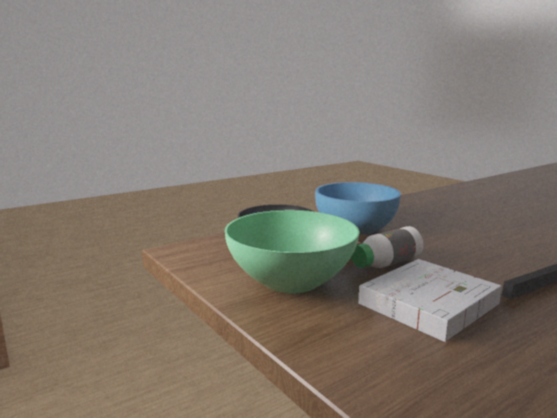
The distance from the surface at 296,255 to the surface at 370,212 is 25.7 cm.
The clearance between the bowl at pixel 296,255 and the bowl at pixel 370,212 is 9.3 cm.
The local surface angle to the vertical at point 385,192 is 4°.
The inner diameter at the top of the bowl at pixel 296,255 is 15.7 cm.
